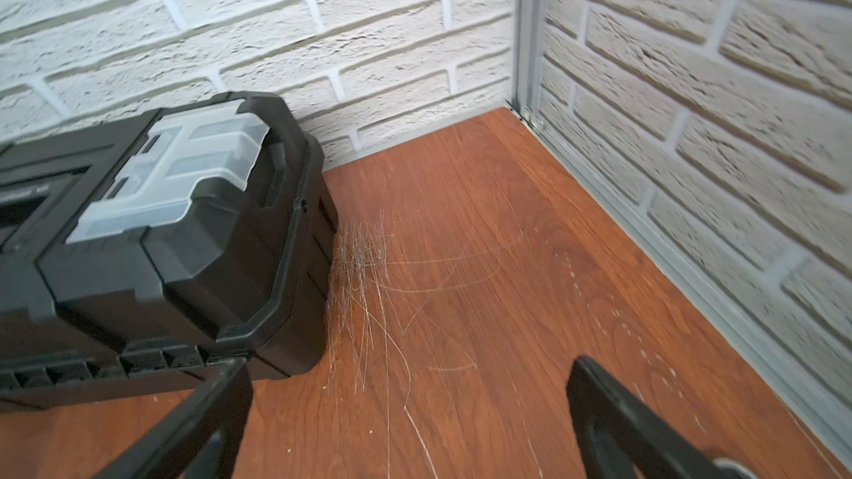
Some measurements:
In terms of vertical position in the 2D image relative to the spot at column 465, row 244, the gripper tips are further down.
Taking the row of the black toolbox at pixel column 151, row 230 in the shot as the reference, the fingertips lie below it.
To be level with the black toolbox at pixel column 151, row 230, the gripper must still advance 10.0 cm.
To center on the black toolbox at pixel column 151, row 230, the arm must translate left.
